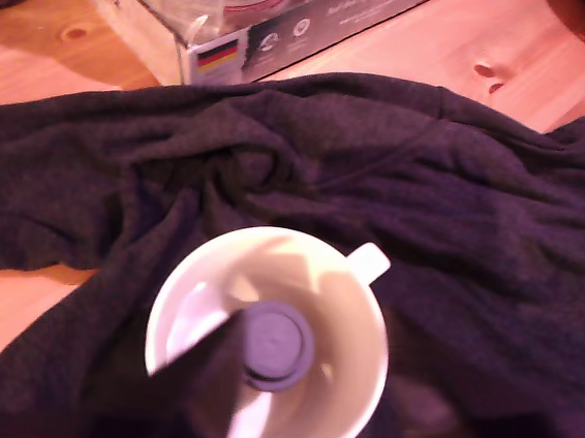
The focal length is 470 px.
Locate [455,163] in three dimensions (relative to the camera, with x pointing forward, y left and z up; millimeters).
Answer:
(283, -99, 34)

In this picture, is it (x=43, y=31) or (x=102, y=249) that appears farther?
(x=43, y=31)

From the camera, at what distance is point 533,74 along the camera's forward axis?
14.61 inches

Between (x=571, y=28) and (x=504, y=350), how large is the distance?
0.311 m

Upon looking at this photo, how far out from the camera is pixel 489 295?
26.8 cm

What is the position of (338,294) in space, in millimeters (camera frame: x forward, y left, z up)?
(181, -18, -30)

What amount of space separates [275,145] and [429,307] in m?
0.125

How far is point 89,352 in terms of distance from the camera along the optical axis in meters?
0.206

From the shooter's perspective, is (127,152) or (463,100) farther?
(463,100)

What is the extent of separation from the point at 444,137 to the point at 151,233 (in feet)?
0.576

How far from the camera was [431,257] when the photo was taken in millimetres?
263

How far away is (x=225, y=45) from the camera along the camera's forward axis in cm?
25.9

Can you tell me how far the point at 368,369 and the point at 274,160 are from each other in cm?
11.3

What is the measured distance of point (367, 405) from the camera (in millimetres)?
155

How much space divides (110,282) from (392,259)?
15.1 cm

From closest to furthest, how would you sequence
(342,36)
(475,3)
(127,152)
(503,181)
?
(127,152), (503,181), (342,36), (475,3)

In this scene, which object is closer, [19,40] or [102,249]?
[102,249]

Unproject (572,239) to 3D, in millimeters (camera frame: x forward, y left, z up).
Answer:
(269, -160, -12)

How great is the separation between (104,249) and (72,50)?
5.77 inches

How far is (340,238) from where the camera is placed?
0.851 feet

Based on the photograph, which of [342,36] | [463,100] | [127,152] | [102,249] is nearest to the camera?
[102,249]

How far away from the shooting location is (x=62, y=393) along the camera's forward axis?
0.199 meters

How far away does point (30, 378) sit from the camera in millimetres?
191
